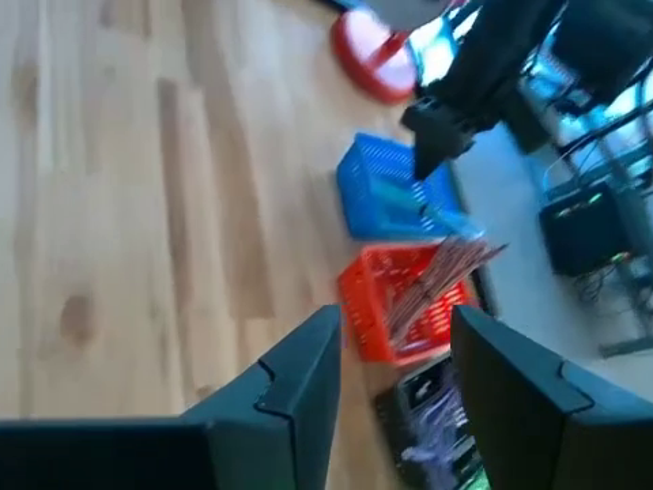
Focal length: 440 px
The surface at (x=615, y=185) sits 2615 millimetres from the camera.
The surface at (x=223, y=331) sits 366 millimetres from the camera.
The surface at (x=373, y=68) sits 614 millimetres from the camera.
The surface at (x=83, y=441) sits 36 millimetres from the camera.
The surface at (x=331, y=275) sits 458 millimetres from the camera.
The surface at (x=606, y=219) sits 2591 millimetres from the camera.
